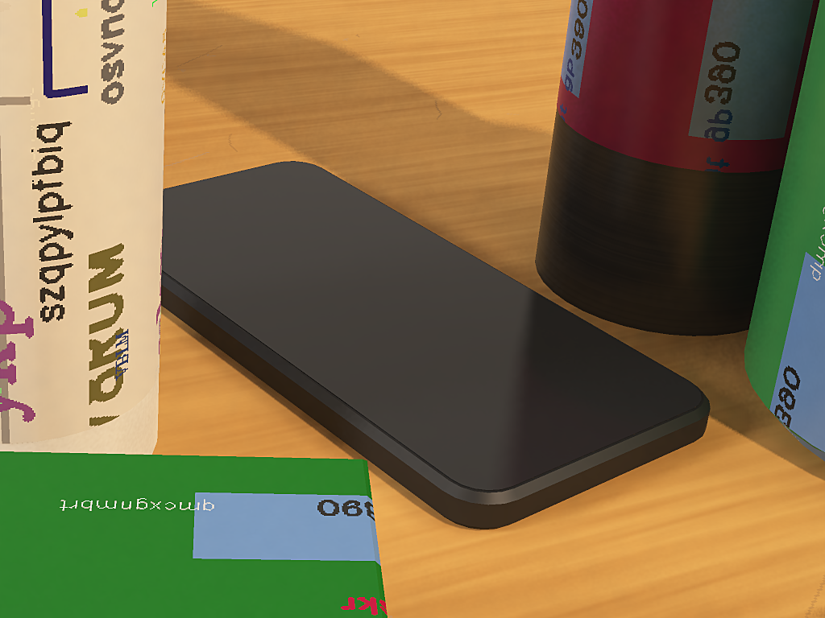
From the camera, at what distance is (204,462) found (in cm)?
22.6

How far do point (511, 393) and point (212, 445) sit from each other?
0.059 meters

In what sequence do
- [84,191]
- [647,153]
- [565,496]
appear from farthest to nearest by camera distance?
[647,153]
[565,496]
[84,191]

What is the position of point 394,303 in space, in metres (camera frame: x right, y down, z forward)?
(-0.004, -0.001, 0.345)

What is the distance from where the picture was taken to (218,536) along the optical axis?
0.694 ft

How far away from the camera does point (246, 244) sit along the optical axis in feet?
1.193

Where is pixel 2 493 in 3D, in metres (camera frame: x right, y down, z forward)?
(-0.055, 0.025, 0.215)

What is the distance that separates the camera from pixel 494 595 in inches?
10.75

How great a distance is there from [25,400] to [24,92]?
55 mm

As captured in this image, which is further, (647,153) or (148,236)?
(647,153)

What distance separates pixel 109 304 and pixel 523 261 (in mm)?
140

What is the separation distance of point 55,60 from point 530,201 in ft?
0.638

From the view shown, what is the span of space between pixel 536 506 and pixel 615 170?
0.296ft

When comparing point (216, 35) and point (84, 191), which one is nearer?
point (84, 191)

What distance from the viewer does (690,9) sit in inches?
12.89

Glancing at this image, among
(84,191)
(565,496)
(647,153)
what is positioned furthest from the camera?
(647,153)

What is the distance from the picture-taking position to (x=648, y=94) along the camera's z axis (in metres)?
0.339

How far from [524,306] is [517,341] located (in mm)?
16

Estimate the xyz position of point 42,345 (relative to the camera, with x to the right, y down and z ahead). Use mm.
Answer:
(-61, 6, 266)

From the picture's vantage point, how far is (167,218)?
0.372m

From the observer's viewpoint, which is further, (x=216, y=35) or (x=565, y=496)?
(x=216, y=35)

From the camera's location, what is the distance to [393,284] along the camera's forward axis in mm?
353

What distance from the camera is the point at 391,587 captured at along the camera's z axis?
0.272 meters
